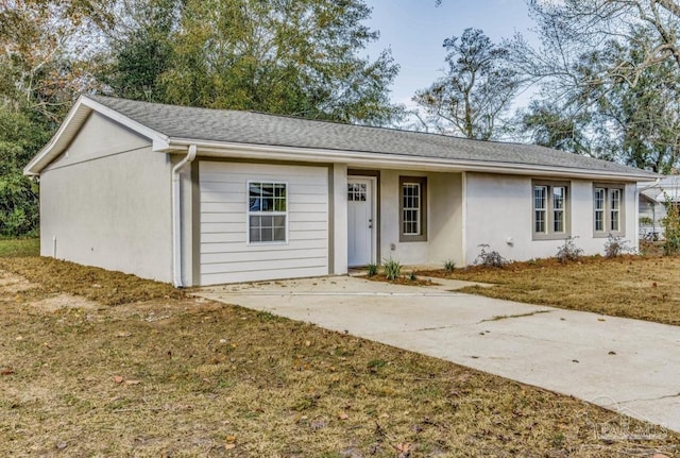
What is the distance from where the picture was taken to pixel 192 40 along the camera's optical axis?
22672 mm

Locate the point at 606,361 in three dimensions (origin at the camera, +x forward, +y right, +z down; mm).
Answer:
(4746, 2312, 1154)

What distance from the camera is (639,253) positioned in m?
16.4

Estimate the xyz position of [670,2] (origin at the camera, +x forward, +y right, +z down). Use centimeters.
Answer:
(1179, 714, -488)

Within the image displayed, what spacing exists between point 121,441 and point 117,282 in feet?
23.2

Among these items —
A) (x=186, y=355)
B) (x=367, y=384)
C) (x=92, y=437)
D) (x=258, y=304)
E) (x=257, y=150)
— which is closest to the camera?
(x=92, y=437)

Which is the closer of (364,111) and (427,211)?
(427,211)

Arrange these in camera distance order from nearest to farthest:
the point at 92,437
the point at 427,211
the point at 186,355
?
the point at 92,437, the point at 186,355, the point at 427,211

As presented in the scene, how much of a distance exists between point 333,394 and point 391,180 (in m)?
9.35

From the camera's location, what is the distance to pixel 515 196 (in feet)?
44.4

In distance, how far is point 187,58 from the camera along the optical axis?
23016 mm

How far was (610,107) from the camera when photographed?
12328 millimetres

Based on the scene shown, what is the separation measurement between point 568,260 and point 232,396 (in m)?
12.1

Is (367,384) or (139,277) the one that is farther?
(139,277)

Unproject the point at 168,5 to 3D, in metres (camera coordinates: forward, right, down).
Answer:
(25.64, -8.05, -10.47)

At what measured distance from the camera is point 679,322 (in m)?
6.44

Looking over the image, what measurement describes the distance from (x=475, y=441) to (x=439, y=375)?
1.22m

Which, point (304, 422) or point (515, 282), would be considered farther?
point (515, 282)

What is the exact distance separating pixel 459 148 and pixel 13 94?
18.6 meters

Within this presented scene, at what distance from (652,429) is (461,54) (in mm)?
30456

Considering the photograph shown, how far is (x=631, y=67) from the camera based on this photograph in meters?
11.4

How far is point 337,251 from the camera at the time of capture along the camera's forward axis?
432 inches

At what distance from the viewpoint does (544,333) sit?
5934mm
